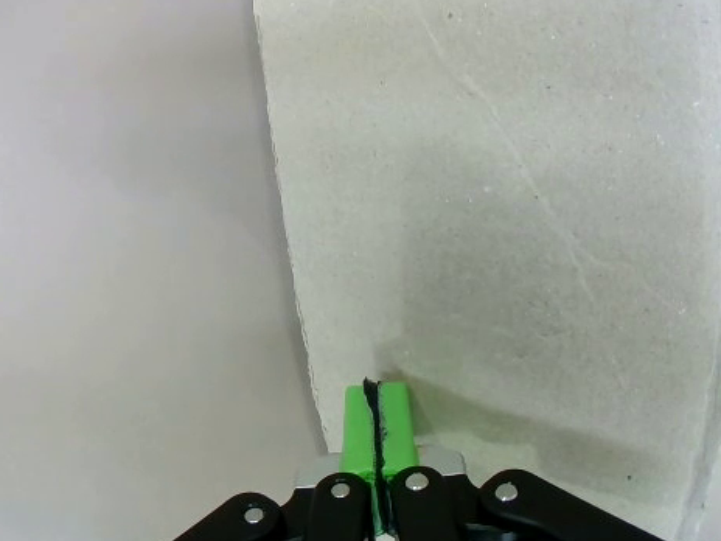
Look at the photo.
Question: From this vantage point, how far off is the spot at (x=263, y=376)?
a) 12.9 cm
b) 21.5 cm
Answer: b)

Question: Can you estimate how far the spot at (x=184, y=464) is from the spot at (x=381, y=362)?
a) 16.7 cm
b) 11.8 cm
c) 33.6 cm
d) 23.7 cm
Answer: b)

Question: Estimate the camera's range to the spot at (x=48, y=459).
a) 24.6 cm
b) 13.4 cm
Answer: a)

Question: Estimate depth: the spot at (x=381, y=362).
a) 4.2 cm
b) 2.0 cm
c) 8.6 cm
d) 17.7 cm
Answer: d)

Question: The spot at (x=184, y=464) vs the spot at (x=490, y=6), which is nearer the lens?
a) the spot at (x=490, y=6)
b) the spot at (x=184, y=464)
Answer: a)

